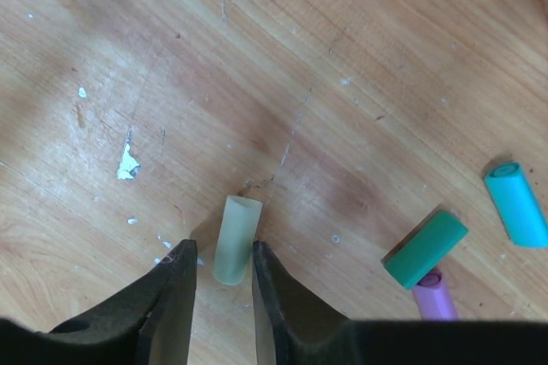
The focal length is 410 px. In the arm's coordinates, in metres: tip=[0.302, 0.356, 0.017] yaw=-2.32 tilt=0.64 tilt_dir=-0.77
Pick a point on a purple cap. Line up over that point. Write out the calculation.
Purple cap: pixel (429, 291)
Spot straight below the gripper: (224, 251)
Error right in the picture ≈ 0.075 m
Error up in the picture ≈ -0.013 m
Picture right, in the arm's axes = (cos(yaw), sin(yaw)) = (cos(-2.32), sin(-2.32)) = (-0.681, -0.732)
Picture up, in the arm's axes = (-sin(yaw), cos(yaw)) = (0.732, -0.681)
Move = error right * picture right + error up * picture up = 0.075 * (-0.681, -0.732) + (-0.013) * (0.732, -0.681) = (-0.061, -0.046) m
Target = tip + move = (0.302, 0.356) + (-0.061, -0.046) = (0.241, 0.310) m
Distance to move = sqrt((-0.061)^2 + (-0.046)^2) = 0.076 m
Lined up already (within 0.02 m)? 0.076 >= 0.02, so no
